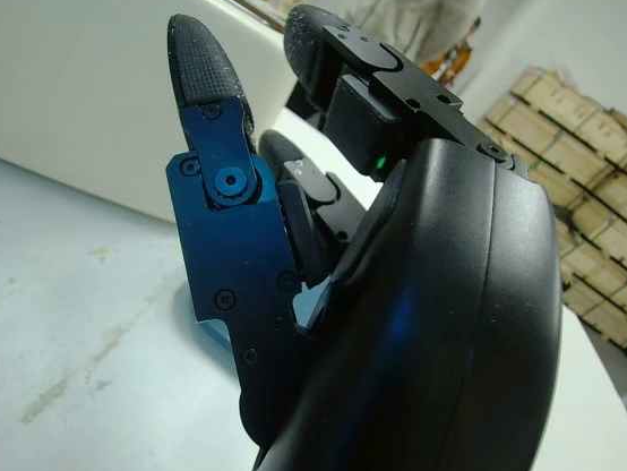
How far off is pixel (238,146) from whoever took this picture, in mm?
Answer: Around 72 mm
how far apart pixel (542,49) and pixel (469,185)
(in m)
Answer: Around 3.028 m
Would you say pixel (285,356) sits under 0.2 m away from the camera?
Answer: Yes
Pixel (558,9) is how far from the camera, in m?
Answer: Around 2.185 m
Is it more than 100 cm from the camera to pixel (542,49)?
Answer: Yes
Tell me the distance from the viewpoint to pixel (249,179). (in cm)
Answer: Around 7.2 cm
